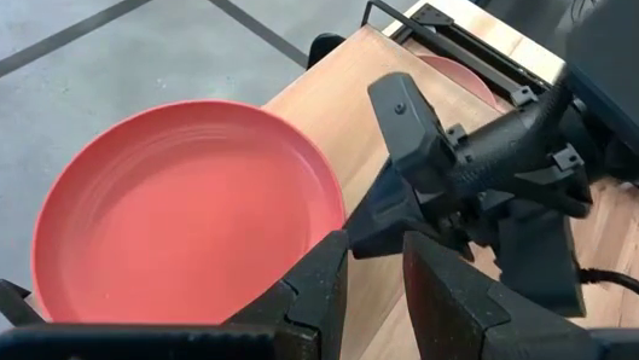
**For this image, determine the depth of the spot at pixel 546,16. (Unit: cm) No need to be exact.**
198 cm

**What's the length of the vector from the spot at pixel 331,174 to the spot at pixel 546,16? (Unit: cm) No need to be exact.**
224 cm

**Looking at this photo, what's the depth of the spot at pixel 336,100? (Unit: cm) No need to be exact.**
38 cm

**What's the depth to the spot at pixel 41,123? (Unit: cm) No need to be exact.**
143 cm

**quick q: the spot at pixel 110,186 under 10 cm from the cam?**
no

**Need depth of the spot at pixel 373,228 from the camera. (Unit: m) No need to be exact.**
0.24 m

